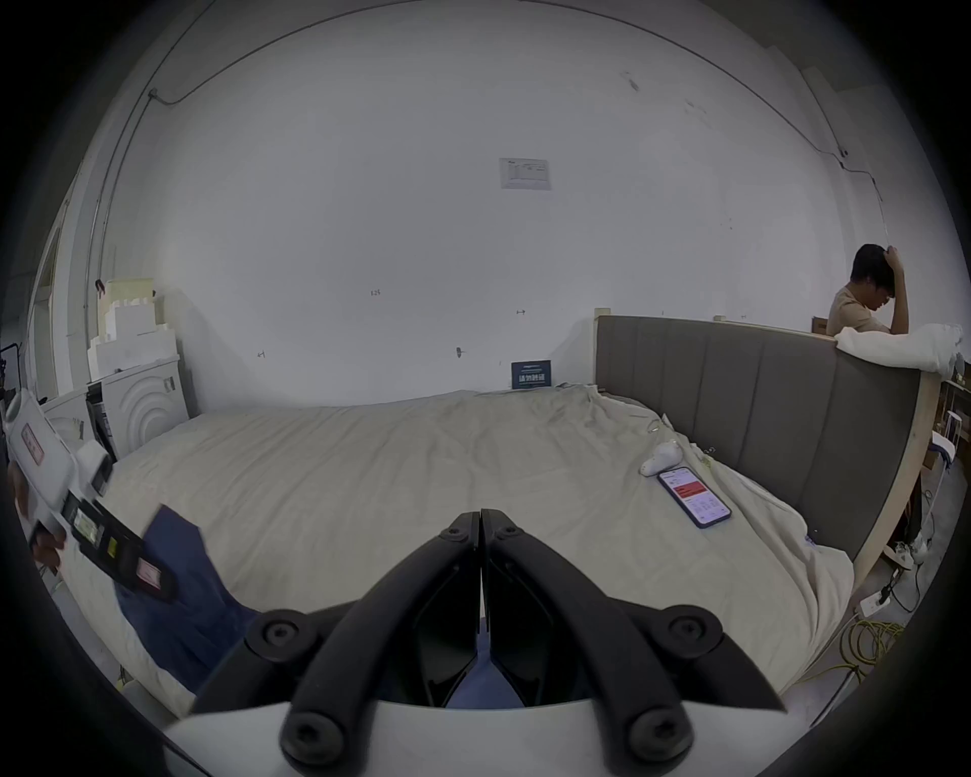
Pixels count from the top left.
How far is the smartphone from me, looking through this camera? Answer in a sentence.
I'd say 14.7 in.

